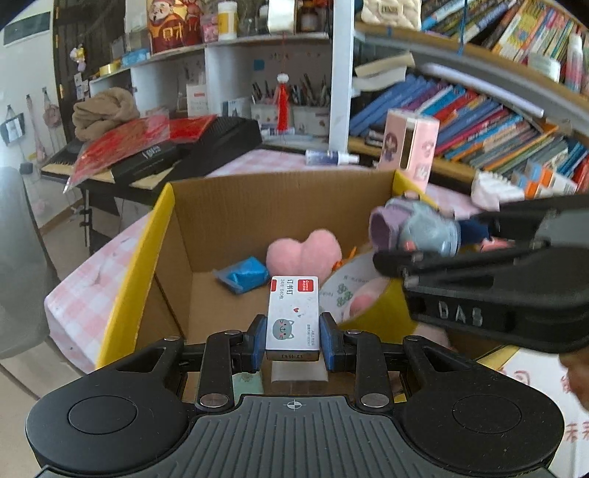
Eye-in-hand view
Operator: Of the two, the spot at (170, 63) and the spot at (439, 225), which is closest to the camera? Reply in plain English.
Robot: Closer: the spot at (439, 225)
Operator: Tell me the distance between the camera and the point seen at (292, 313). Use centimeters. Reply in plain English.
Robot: Roughly 14.3 centimeters from the viewpoint.
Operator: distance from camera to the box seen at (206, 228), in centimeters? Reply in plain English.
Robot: That's 27.5 centimeters.
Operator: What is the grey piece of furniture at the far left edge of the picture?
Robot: It is a chair.
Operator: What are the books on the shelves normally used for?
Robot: They are normally used for reading.
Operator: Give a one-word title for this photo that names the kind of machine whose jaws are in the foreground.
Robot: Robot
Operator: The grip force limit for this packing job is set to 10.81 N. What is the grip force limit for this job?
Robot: 10.81 N
